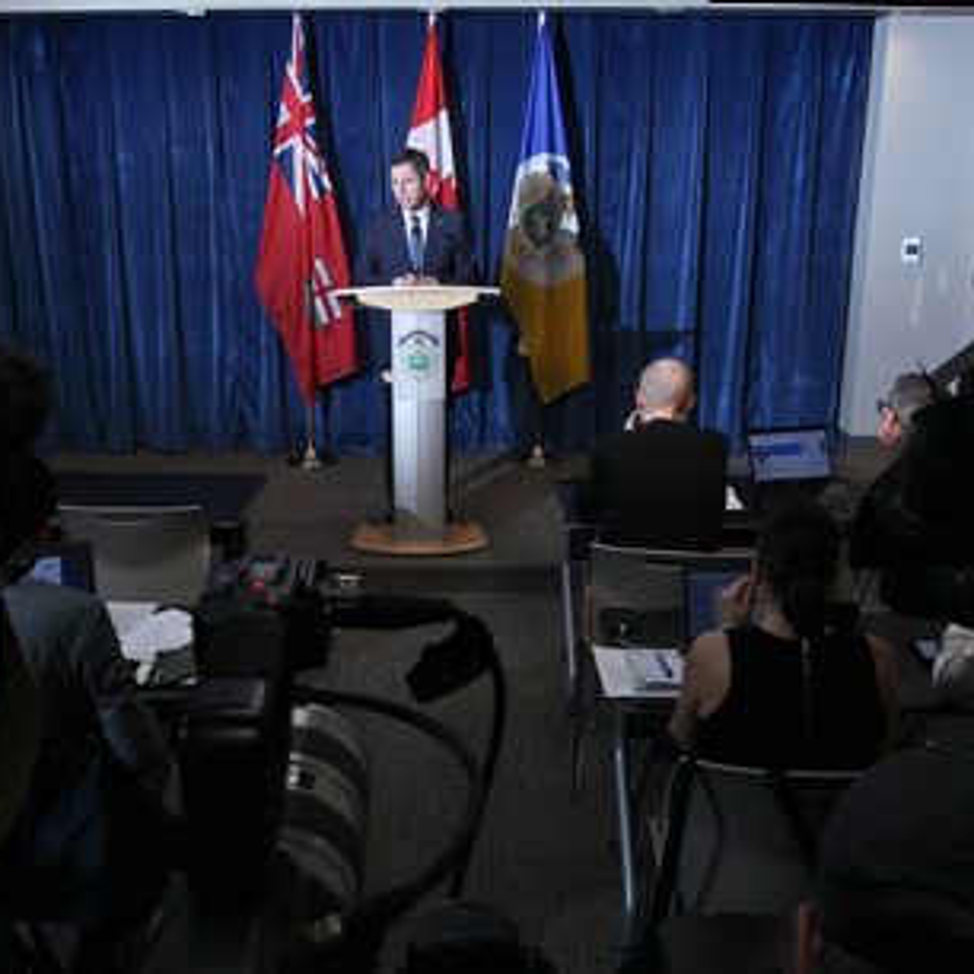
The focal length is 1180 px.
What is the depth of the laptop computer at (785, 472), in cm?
404.7
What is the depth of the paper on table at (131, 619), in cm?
294.3
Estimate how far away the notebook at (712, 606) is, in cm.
290.2
